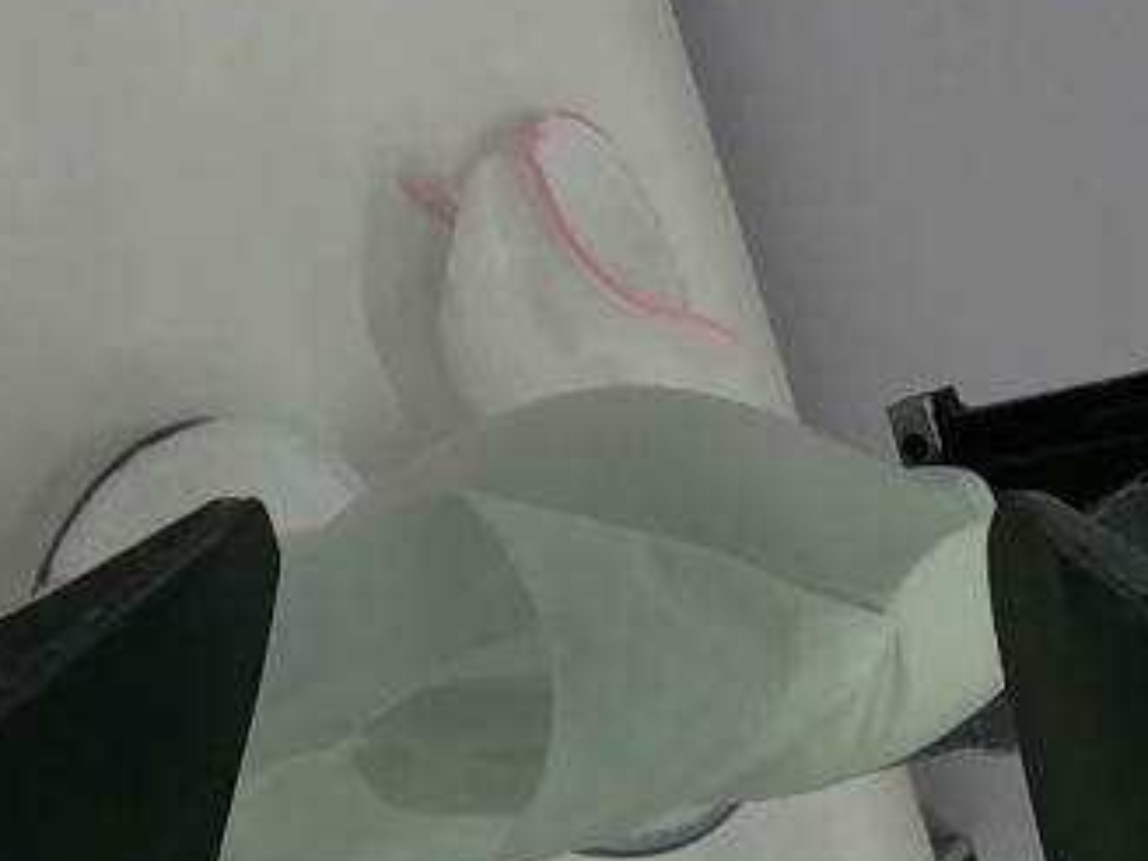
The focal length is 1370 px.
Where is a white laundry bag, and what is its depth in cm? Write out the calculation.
Position in the image: (635, 607)
Edges: (532, 408), (641, 828)
Span in pixels = sqrt((641 - 532)^2 + (828 - 408)^2) = 434 px
Real span: about 6.7 cm
Depth = focal length * real span / span in pixels = 1370 * 6.7 / 434 = 21.1 cm
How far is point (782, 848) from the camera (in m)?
0.79
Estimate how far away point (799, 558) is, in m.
0.20
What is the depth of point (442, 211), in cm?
71.6
